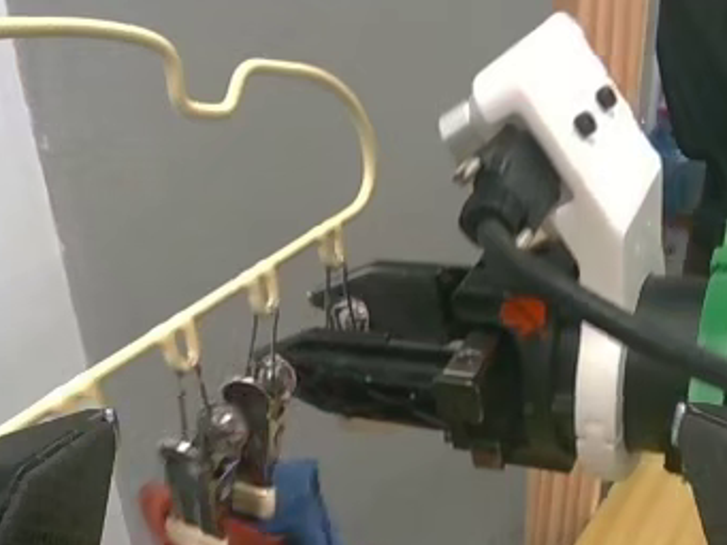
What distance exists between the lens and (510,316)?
0.210 m

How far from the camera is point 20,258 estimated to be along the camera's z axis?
94.7 centimetres

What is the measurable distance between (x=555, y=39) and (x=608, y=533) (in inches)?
15.27

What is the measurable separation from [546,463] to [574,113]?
0.301 feet

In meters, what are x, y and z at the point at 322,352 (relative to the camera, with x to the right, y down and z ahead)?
(-0.012, 0.023, 0.238)

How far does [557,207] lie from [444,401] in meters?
0.056

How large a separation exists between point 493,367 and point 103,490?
131 millimetres

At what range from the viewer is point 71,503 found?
0.279ft

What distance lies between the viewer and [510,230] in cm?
17.6

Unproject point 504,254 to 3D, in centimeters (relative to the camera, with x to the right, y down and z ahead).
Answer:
(2.7, -0.3, 16.6)

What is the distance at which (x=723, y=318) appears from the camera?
18.9 centimetres

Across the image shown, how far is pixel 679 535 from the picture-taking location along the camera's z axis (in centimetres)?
49.0

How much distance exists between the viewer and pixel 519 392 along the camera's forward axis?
0.702 ft

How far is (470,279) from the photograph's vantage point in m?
0.221

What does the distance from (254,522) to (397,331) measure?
0.066m

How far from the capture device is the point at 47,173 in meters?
0.941

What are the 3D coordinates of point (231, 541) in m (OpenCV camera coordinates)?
(-0.034, 0.070, 0.209)

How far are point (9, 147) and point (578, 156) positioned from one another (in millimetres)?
860
